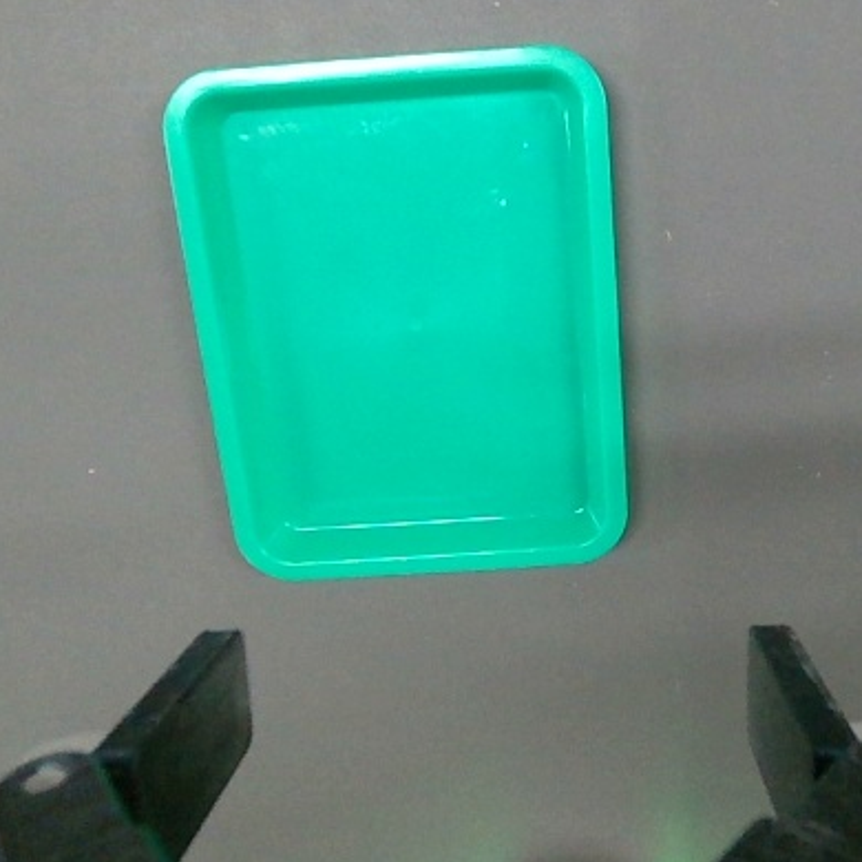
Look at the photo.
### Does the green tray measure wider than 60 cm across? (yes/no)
No.

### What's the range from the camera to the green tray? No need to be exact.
Around 54 cm.

